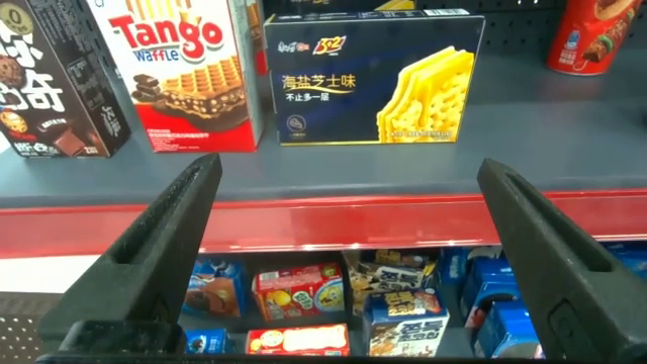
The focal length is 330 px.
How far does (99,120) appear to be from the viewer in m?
0.289

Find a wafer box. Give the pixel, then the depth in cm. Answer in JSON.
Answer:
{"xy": [182, 71], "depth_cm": 25.1}

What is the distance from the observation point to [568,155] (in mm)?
283

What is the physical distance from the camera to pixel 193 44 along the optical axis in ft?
0.781

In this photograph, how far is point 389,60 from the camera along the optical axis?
0.835 feet

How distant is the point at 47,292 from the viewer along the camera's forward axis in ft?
0.839

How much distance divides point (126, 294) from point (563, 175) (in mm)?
301

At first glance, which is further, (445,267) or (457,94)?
(445,267)

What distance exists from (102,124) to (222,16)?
0.515 feet

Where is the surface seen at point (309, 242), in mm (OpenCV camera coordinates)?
(-11, 44, 261)

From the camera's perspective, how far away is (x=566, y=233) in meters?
0.088

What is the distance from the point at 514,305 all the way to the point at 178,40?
1.749 feet

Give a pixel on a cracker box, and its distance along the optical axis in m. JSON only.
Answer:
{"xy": [374, 79], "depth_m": 0.264}

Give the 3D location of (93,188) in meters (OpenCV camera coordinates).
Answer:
(-0.191, 0.002, 0.274)

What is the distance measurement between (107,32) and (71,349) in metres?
0.248

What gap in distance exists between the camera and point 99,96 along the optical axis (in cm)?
28.7

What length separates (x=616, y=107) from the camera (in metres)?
0.347

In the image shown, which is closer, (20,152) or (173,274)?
(173,274)

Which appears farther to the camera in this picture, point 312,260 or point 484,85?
point 312,260

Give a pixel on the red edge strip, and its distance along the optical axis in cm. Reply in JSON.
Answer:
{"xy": [344, 223], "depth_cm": 25.7}
